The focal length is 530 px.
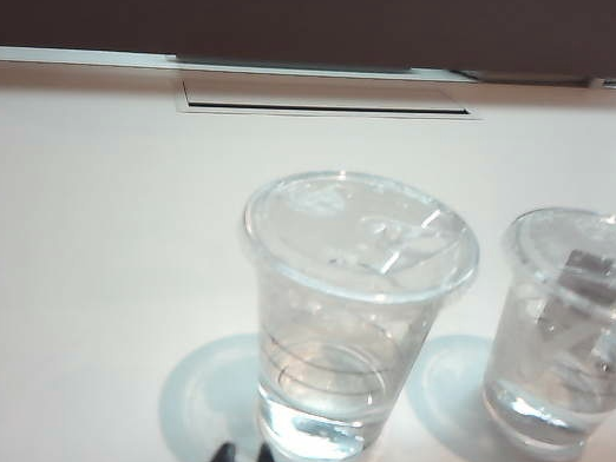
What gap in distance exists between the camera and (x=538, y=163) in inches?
24.52

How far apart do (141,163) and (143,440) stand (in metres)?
0.30

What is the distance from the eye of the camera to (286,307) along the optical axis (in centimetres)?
20.1

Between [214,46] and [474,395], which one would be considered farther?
[214,46]

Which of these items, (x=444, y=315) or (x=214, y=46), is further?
(x=214, y=46)

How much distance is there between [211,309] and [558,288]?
0.20m

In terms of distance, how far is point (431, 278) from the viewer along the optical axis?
197 millimetres

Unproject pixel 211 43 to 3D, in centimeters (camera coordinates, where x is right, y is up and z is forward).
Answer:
(-12.8, 24.9, 72.0)

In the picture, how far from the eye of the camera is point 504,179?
57.2cm

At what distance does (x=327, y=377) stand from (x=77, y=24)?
618mm

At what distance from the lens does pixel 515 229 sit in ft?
0.85

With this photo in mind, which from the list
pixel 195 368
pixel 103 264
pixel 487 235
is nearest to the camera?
pixel 195 368

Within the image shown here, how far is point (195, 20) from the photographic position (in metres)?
0.70

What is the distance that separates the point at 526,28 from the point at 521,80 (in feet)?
0.30

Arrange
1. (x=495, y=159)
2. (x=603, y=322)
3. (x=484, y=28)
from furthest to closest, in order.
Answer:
(x=484, y=28) > (x=495, y=159) > (x=603, y=322)

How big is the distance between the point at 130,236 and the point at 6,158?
166mm

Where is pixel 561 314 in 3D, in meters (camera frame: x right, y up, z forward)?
(0.109, -0.036, 0.233)

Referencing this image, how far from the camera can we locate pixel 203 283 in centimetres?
36.4

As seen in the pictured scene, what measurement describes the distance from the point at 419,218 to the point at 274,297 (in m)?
0.07

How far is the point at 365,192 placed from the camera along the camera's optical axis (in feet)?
0.77

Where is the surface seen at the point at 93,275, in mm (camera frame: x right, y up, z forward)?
(-143, -30, 356)

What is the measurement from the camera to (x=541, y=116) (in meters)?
0.77
